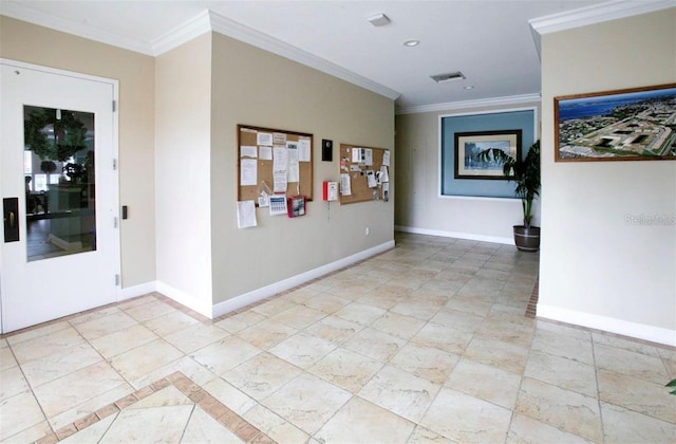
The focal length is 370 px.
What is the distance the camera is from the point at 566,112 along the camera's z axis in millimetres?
3207

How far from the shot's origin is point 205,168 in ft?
10.9

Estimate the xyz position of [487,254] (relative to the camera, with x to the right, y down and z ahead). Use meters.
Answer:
(2.46, 0.53, 6.03)

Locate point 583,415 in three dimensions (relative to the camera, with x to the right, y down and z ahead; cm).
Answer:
(138, 109, 206)

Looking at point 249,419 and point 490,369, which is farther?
point 490,369

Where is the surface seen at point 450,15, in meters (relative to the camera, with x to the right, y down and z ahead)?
(0.98, -1.79, 3.18)

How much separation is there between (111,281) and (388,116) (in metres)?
4.55

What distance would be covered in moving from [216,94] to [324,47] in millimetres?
1376

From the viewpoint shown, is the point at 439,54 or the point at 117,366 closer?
the point at 117,366

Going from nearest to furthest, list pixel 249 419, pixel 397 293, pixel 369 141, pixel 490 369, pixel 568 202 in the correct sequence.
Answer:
pixel 249 419 → pixel 490 369 → pixel 568 202 → pixel 397 293 → pixel 369 141

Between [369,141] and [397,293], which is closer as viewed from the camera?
[397,293]

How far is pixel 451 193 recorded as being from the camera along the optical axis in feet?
24.5

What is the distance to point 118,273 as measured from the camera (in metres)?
3.79

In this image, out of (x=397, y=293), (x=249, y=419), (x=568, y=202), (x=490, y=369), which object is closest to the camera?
(x=249, y=419)

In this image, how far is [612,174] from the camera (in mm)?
3066

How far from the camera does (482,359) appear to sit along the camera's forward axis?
2668 millimetres

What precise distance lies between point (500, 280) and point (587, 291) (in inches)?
53.4

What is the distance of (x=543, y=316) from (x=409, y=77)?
11.7 ft

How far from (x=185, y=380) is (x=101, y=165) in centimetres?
236

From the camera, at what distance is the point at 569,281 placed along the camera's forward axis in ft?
10.9

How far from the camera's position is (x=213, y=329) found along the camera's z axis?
125 inches

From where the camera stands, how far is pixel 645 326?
3002 millimetres

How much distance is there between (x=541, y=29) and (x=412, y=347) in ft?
9.87
